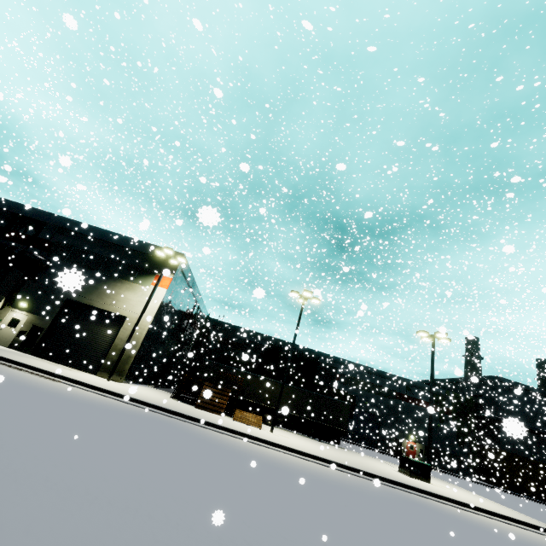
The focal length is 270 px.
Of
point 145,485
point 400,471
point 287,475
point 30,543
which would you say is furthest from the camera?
point 400,471

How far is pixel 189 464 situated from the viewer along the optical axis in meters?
7.03

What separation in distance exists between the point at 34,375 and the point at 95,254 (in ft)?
42.1

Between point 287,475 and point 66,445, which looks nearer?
point 66,445

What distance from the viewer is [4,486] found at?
3648mm

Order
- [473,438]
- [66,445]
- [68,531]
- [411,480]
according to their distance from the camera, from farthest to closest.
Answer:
[473,438]
[411,480]
[66,445]
[68,531]

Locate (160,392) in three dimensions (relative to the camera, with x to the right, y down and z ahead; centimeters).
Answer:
(-874, 934, 2127)

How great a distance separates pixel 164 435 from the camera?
9.25 metres

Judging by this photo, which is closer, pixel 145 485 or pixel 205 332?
pixel 145 485

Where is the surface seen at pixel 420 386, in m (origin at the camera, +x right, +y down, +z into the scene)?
(23.35, 17.93, 43.31)

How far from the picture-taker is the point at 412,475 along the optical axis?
17.2m

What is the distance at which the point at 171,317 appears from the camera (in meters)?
26.5

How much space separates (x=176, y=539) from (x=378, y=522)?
611 cm

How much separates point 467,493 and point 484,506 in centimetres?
484

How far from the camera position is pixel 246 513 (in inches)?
205

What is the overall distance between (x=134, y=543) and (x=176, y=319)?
2604 cm

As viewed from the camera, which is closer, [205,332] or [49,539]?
[49,539]

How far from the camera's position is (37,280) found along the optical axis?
71.6 ft

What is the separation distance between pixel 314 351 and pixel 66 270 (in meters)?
44.3

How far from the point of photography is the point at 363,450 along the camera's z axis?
103 ft

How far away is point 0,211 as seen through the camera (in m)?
23.8

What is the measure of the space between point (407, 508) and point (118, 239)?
84.2 ft

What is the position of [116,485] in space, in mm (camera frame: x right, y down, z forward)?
(-2657, 3612, 4633)
